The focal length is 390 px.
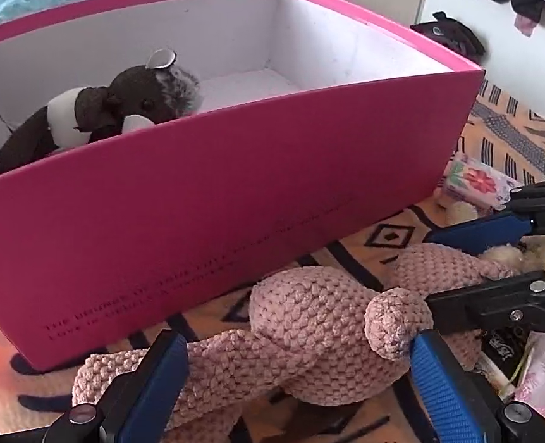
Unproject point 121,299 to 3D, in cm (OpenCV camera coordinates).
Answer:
(-6.5, 3.2, 15.6)

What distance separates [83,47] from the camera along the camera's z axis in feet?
0.905

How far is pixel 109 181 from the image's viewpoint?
0.384 ft

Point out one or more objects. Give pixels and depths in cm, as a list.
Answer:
- brown plush (109, 106): 23.4 cm
- pink crocheted plush toy (311, 327): 12.9 cm
- pink box (203, 232): 15.9 cm

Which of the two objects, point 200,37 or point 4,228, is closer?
point 4,228

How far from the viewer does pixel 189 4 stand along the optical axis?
1.000 feet

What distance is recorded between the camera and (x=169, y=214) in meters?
0.142

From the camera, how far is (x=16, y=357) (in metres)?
0.156

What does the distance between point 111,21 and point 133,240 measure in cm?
23.7

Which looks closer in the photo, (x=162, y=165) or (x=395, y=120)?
(x=162, y=165)

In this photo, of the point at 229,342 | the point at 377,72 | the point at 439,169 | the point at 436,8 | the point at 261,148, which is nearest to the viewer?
the point at 229,342

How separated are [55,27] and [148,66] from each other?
10.1cm

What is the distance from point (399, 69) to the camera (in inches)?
10.35

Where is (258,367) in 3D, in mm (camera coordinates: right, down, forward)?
(-5, 48, 123)

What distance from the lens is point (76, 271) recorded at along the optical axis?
0.132 meters

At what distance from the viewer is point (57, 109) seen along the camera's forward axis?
9.19 inches

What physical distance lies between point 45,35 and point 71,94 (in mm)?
75
